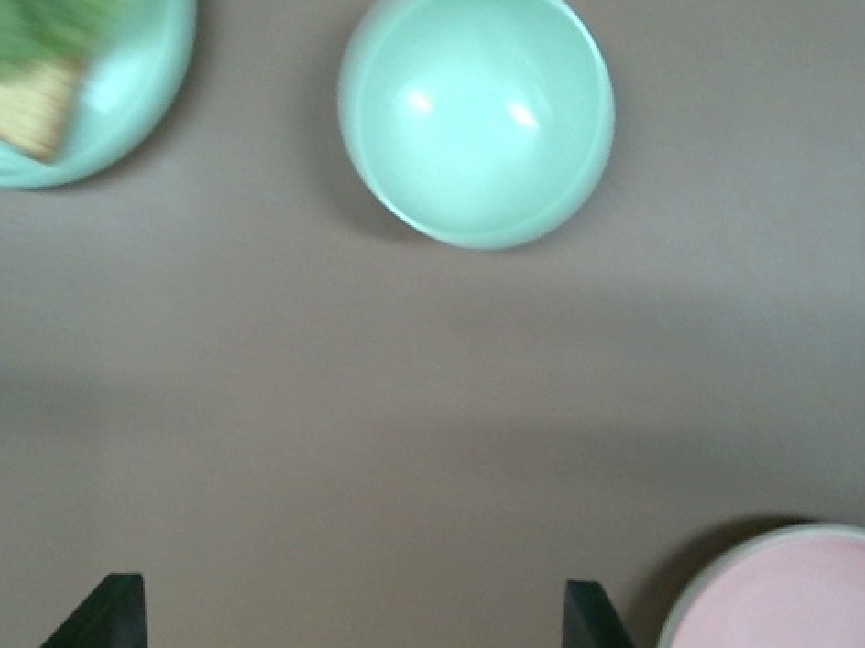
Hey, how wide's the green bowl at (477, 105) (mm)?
About 164 mm
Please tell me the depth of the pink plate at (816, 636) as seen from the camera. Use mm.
About 458 mm
